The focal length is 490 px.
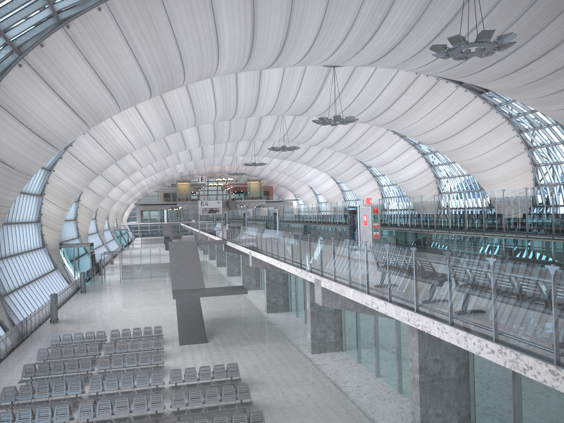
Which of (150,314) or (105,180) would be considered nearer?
(150,314)

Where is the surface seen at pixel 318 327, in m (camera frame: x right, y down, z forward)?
(1.71, 5.54, 23.21)

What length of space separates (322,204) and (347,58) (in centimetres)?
1015

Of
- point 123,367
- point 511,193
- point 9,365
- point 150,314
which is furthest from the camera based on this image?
point 150,314

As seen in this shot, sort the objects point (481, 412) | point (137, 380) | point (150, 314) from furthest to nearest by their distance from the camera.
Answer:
point (150, 314)
point (137, 380)
point (481, 412)

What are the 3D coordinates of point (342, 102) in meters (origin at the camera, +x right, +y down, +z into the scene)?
(5.99, -10.75, 48.04)

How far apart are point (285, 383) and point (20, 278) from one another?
22.9m

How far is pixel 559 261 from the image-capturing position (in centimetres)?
1104

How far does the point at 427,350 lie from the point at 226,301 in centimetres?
2542

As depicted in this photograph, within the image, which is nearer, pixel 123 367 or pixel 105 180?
pixel 123 367

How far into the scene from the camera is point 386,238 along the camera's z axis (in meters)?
19.5

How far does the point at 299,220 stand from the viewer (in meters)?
37.1

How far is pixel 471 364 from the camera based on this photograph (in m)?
13.7

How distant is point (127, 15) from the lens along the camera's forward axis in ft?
73.8

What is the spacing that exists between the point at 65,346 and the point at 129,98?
542 inches

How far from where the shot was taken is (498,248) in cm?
1303

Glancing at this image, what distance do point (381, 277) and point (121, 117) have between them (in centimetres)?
3608

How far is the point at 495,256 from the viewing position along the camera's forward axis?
43.1ft

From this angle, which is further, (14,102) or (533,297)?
(14,102)

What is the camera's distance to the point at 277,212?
107ft

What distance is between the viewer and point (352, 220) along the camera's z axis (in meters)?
19.6

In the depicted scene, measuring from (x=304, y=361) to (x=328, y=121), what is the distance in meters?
24.6

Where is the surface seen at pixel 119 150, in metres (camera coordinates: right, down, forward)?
(-14.69, -5.54, 44.10)
